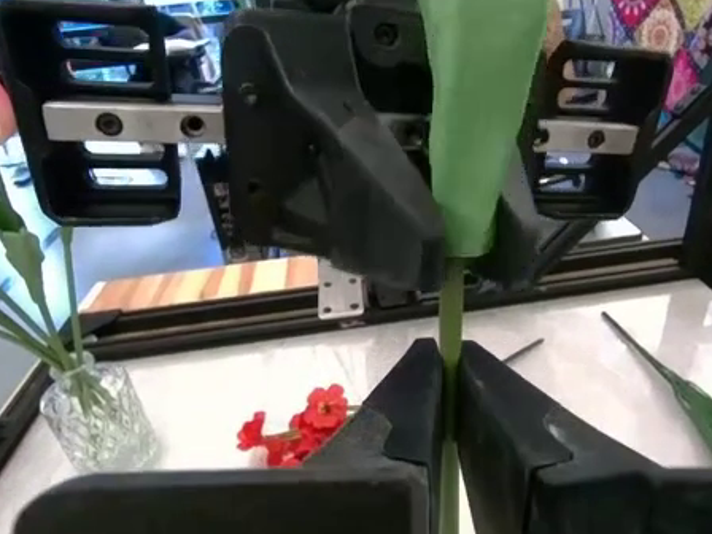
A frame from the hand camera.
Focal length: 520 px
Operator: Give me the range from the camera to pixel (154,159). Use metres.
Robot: 0.16m.
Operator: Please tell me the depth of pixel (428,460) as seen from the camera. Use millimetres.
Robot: 59mm.
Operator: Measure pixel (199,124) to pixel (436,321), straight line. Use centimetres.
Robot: 46cm.
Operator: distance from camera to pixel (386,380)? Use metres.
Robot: 0.08m.
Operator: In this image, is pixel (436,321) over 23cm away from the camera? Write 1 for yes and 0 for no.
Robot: 1
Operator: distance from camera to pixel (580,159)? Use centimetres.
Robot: 18cm.
